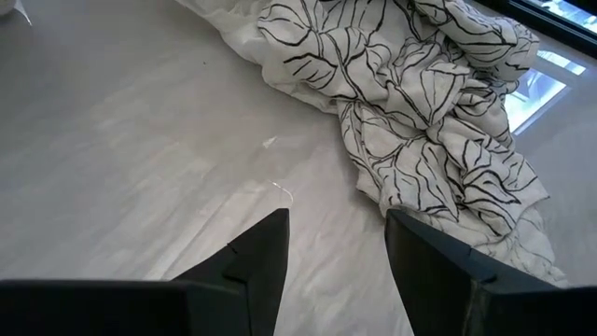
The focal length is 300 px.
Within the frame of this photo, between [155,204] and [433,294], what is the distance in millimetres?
133

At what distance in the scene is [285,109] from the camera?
8.71 inches

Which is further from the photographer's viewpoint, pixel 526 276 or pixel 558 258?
pixel 558 258

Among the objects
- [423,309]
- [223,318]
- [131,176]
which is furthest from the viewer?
[131,176]

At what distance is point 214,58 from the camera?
23.2 cm

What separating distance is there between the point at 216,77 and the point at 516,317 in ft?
0.718

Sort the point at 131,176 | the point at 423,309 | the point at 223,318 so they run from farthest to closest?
the point at 131,176 → the point at 423,309 → the point at 223,318

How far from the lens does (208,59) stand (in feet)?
0.753

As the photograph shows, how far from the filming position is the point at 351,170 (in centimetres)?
20.4

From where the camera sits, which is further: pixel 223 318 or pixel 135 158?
pixel 135 158

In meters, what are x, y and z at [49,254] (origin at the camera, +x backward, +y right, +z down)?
(-0.126, -0.106, 0.035)

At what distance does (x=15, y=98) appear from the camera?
0.535 ft

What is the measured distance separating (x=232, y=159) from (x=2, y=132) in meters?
0.114

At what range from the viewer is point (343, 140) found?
214mm

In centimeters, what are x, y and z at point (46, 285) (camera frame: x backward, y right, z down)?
(-3.6, -3.1, 1.4)

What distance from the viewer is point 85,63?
19.2 centimetres

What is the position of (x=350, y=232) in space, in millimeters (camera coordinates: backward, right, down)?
(-175, 28, 36)

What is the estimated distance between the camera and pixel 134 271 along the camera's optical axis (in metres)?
0.132

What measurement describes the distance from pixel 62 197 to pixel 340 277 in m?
0.141

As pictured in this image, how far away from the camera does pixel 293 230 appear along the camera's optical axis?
0.165 meters

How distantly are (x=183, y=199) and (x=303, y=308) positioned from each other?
3.23 inches

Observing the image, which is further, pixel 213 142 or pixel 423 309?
pixel 213 142

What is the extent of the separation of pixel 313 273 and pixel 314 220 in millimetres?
31
